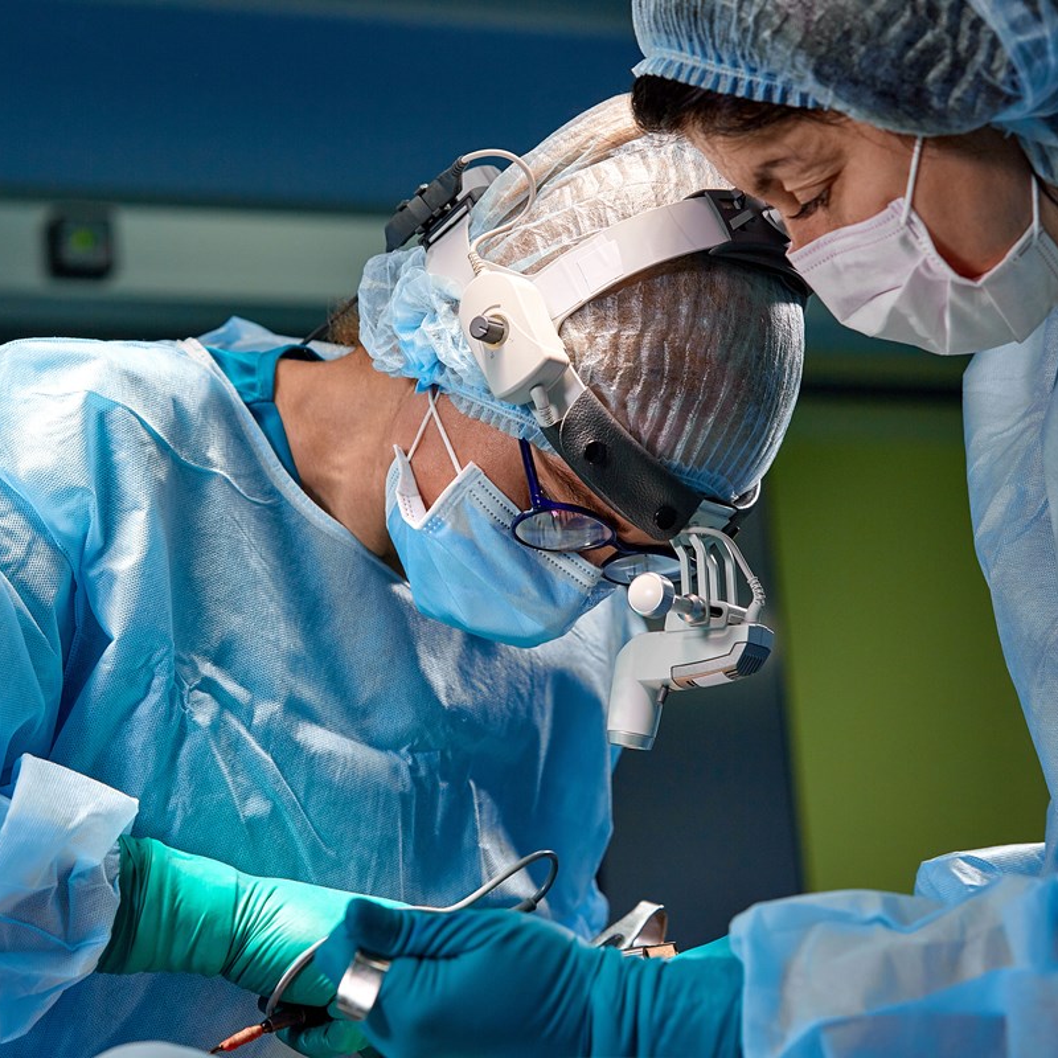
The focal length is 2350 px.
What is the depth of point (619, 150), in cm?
143.3
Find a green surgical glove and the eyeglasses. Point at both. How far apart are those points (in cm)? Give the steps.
Green surgical glove: at (217, 921), depth ≈ 135.2 cm
Eyeglasses: at (583, 533), depth ≈ 145.8 cm
Offset across the image ≈ 30.8 cm
Depth offset = 145.8 - 135.2 = 10.6 cm
Straight-line distance = sqrt(offset across the image^2 + depth offset^2) = sqrt(30.8^2 + 10.6^2) = 32.6 cm
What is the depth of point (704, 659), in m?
1.41
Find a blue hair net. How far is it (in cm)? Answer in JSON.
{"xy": [628, 333], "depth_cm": 138.9}
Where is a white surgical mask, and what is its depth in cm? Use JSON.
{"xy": [929, 286], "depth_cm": 120.5}
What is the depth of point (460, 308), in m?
1.40
